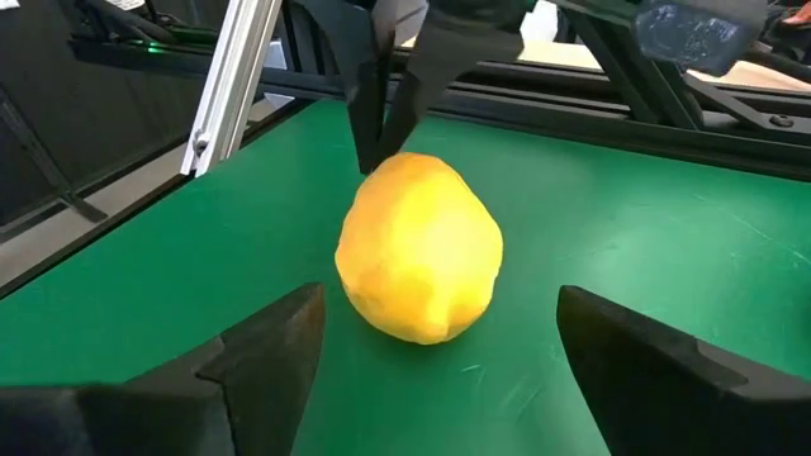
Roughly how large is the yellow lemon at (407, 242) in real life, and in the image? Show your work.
Real size ≈ 5.4 cm
Edge pixels: (357, 192), (480, 314)
Size in pixels = √((480 − 357)² + (314 − 192)²) = 173 px
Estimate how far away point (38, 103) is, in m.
1.526
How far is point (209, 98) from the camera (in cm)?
23.2
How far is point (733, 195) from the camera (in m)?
0.192
